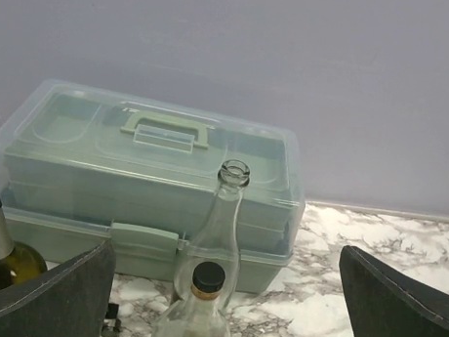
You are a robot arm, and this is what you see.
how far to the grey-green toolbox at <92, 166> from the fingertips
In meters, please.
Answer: 0.375 meters
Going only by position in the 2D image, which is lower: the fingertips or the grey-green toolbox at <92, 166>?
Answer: the fingertips
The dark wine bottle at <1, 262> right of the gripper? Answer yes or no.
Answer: no
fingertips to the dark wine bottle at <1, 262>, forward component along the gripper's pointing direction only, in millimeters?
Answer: 97 millimeters
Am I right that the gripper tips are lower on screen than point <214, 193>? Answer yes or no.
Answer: yes
